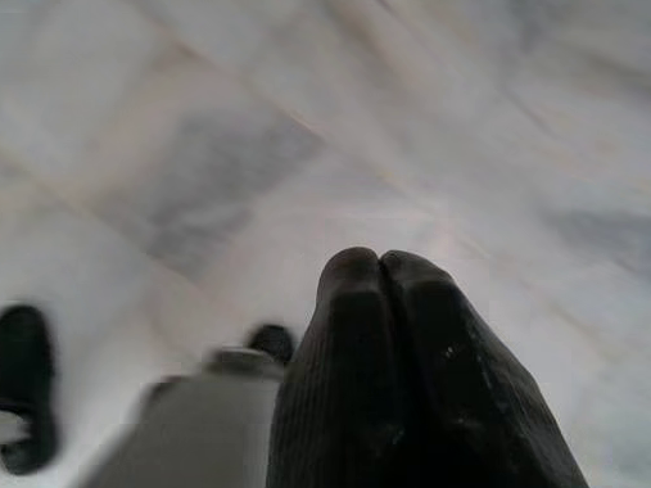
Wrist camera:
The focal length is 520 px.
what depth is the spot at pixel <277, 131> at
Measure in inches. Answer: 26.3 inches
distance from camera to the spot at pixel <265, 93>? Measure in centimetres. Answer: 67.3 centimetres
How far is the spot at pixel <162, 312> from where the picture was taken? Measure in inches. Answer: 25.3 inches
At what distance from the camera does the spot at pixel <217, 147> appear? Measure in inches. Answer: 26.2 inches
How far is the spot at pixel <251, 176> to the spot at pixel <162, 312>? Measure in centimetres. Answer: 20.3 centimetres
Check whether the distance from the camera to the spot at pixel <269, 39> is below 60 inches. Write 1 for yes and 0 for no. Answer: 1
